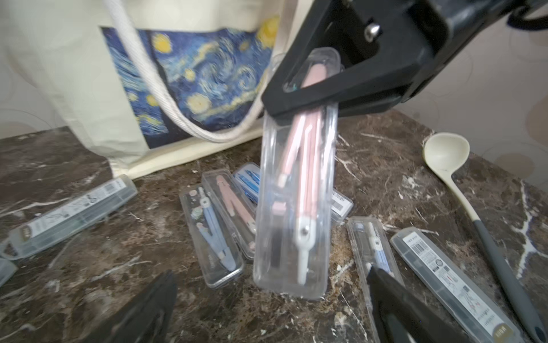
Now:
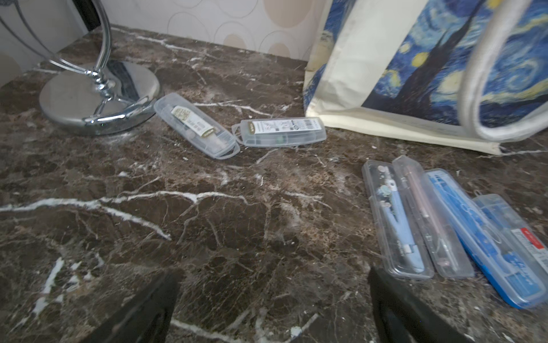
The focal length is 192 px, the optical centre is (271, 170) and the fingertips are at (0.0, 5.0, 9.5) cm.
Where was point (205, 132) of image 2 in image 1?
out of view
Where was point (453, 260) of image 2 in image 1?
[258, 237]
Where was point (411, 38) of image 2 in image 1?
[130, 88]
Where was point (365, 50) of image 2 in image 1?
[101, 110]
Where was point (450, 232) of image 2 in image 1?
[255, 215]
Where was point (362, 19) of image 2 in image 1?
[65, 91]
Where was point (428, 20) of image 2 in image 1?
[128, 72]
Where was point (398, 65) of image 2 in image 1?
[142, 110]
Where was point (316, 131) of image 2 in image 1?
[121, 190]
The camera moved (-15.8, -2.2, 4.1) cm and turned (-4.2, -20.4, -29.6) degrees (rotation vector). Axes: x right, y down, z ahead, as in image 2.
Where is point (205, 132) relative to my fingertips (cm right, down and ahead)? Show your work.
In image 1: out of view, so can't triangulate
Estimated depth ≈ 25.3 cm
Right of the camera ≈ -8.8 cm
Down from the camera ≈ -4.7 cm
Offset = (right, down, depth) − fingertips = (-8.8, -4.7, 25.3) − (0.0, 5.0, 9.5) = (-8.8, -9.7, 15.8) cm
Between the fingers? no
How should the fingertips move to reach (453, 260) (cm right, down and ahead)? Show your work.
In image 1: (258, 237)
Lens distortion: small
Corrected for the turn = (258, 237) rotated by (4.2, 20.4, 29.6) degrees = (296, 225)
Parallax in x = 296 − 453 = -157 px
Pixels from centre = 296 − 271 = 25 px
Depth = (focal length × move right − pixels from centre × move ahead) ÷ parallax = (192 × (-15.8) − 25 × 4.1) ÷ (-157) = (-3033.6 − 102.5) ÷ (-157) = -3136.1 ÷ (-157) = 20.0 cm
Right of the camera ≈ 19.0 cm
Down from the camera ≈ 8.7 cm
Offset = (right, down, depth) − fingertips = (19.0, 8.7, 20.0) − (0.0, 5.0, 9.5) = (19.0, 3.7, 10.5) cm
Between the fingers? no
